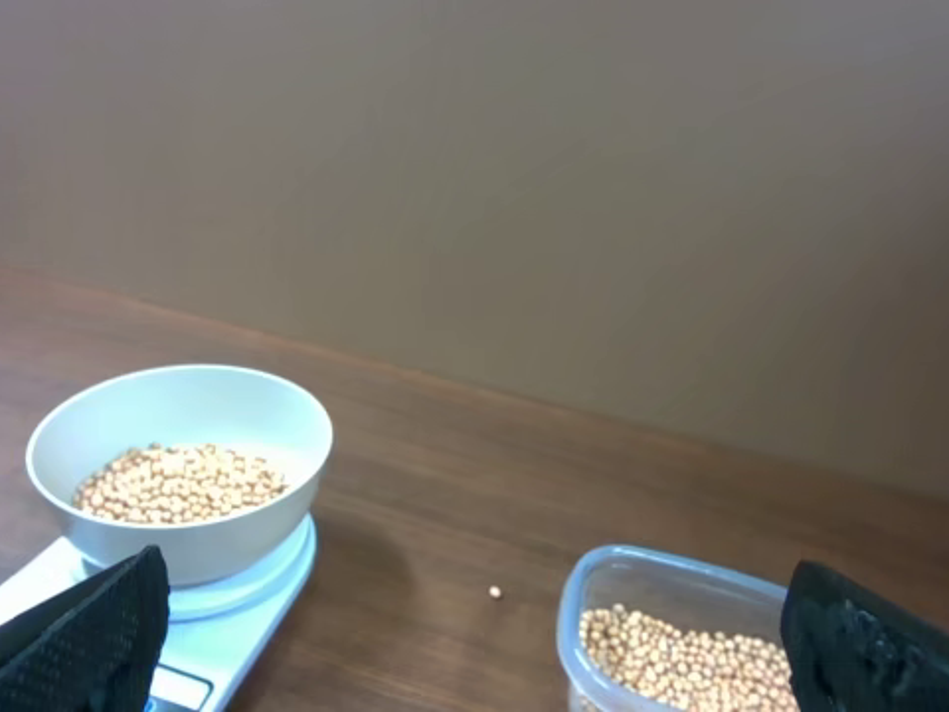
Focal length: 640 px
The TCP reaches the scale near [228, 612] after a tool-frame translation of 14.4 centimetres to the left, 21.5 centimetres down and 19.9 centimetres forward.
The distance from the camera to the white bowl near [232, 406] is 46.0 centimetres.
In the left-right direction, the white bowl near [232, 406] is displaced from the claw by 17.9 centimetres to the left.
